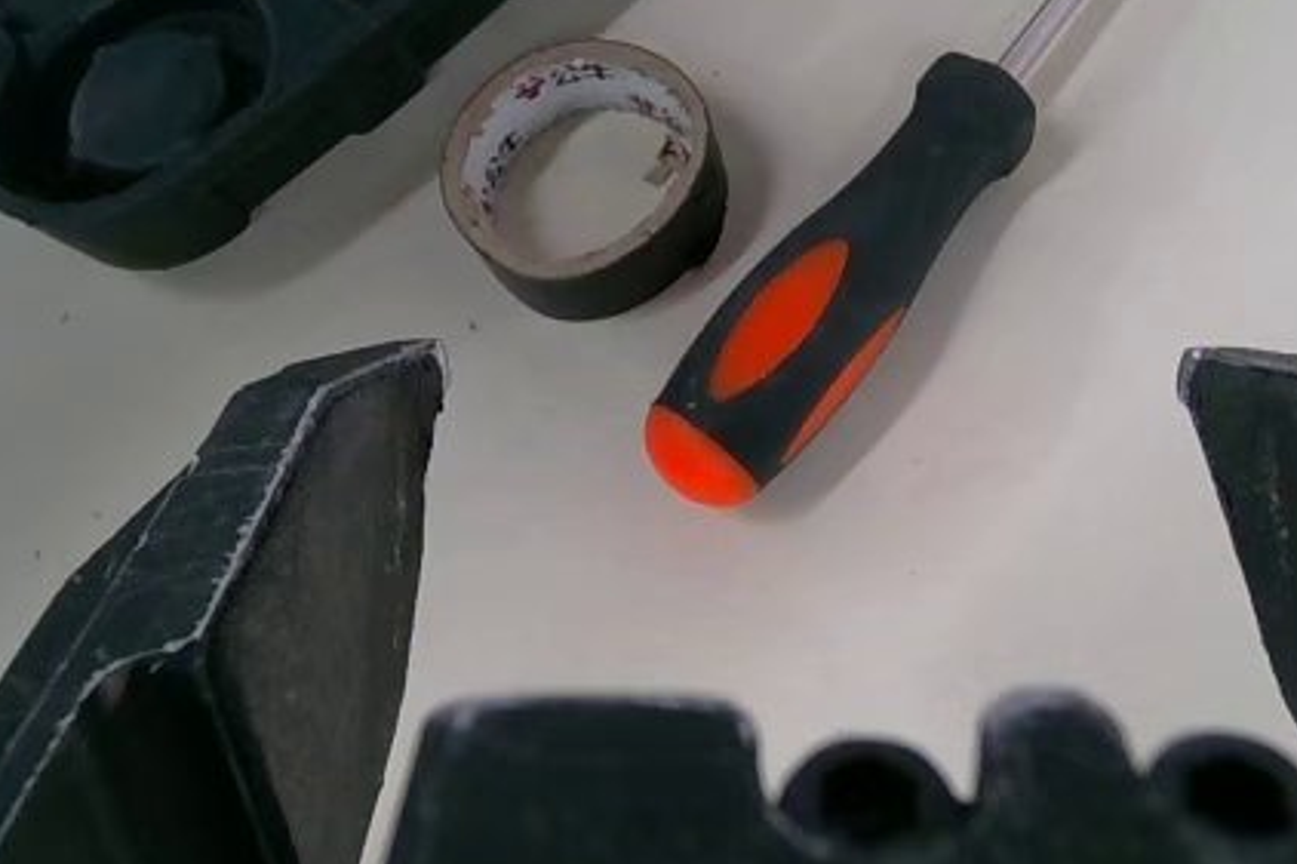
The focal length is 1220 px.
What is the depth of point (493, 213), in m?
0.223
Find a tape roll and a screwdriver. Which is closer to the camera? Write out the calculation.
Tape roll: pixel (579, 78), depth ≈ 22.5 cm
Screwdriver: pixel (803, 330), depth ≈ 19.1 cm
Comparison: 19.1 < 22.5
Closer: screwdriver
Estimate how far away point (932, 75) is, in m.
0.210
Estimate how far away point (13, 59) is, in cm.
24.2
